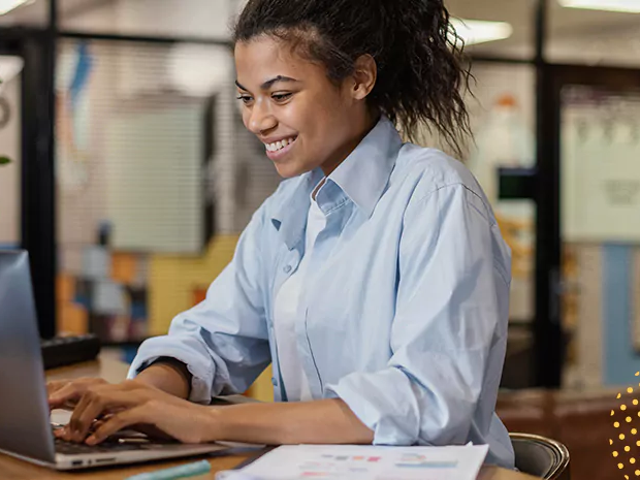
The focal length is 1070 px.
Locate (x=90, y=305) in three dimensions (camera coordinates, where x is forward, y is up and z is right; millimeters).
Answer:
(4916, -301, -1062)

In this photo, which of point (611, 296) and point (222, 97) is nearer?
point (222, 97)

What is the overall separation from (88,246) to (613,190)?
9.43 feet

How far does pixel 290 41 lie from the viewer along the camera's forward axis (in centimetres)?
149

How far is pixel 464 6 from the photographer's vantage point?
5.59 metres

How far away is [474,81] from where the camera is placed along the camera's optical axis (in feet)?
5.68

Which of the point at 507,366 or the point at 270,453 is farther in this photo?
the point at 507,366

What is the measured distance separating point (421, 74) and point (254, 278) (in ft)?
1.33

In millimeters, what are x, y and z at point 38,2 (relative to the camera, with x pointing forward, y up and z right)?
(4743, 1063, -1258)

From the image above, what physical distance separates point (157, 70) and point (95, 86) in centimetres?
30

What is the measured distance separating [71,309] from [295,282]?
3517mm

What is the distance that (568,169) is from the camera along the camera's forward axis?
19.2 feet

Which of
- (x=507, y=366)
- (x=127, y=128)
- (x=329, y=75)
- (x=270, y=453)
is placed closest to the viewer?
(x=270, y=453)

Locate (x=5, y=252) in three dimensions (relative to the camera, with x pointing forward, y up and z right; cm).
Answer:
(104, -1, -31)

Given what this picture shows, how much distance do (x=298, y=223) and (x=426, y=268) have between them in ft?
1.24

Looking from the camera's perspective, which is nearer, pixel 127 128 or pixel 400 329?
pixel 400 329

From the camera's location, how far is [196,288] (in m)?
5.06

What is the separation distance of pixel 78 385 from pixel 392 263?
0.42 meters

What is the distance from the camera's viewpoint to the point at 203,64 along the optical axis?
5007 mm

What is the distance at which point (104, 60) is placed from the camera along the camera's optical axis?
4.85 metres

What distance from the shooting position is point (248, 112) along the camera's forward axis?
4.98 feet

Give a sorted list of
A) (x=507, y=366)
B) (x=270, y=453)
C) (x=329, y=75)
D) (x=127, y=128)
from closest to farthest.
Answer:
1. (x=270, y=453)
2. (x=329, y=75)
3. (x=127, y=128)
4. (x=507, y=366)

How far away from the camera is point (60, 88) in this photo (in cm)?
479
